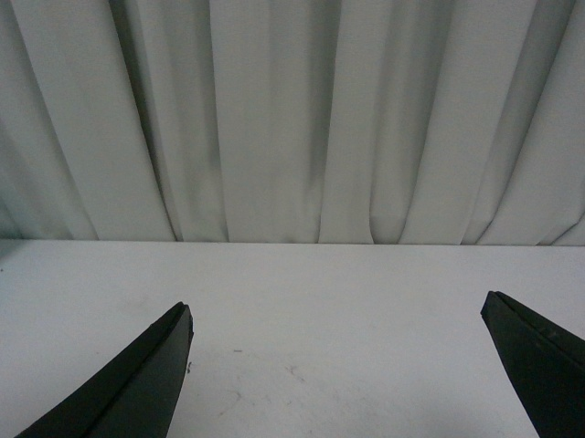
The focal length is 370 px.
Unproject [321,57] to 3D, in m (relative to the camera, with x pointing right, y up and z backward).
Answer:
(0.035, 0.203, -0.441)

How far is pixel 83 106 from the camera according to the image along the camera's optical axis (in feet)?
1.540

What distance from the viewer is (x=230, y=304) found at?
1.590ft

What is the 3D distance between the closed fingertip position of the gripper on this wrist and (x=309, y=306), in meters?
0.389

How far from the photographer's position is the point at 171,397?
88 mm

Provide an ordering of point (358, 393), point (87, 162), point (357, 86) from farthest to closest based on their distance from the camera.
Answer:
point (87, 162) > point (357, 86) > point (358, 393)

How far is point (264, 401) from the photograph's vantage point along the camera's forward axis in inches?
14.18

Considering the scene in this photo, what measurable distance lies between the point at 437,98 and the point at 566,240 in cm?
34.9

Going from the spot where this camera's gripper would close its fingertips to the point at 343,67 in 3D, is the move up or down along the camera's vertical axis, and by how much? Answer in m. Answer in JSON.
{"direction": "up", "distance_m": 0.207}

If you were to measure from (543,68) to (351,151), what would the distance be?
0.243 m

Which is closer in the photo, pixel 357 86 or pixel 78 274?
pixel 357 86

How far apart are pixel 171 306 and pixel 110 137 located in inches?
9.68

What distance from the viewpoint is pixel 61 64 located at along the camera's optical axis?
0.439 m

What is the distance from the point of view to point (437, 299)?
0.487 m

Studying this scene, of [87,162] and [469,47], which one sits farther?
[87,162]

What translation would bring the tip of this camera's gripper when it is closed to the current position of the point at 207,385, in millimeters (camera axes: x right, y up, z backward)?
(-96, -147, -277)

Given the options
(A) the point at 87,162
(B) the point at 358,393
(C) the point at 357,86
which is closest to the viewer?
(B) the point at 358,393

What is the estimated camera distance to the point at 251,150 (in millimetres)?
496

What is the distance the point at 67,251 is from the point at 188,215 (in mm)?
214

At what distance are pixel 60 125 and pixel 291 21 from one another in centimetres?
33.4

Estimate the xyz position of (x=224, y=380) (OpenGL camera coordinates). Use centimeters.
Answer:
(-7.2, -16.6, -38.3)

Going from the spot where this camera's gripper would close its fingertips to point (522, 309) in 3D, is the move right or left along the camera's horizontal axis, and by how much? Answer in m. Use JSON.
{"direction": "right", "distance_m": 0.047}

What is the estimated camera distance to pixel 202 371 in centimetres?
39.2

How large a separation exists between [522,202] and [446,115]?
0.190 metres

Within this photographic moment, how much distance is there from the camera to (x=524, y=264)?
550 mm

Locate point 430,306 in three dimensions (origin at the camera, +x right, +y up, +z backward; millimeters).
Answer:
(182, -109, -477)

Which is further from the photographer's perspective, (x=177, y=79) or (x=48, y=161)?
(x=48, y=161)
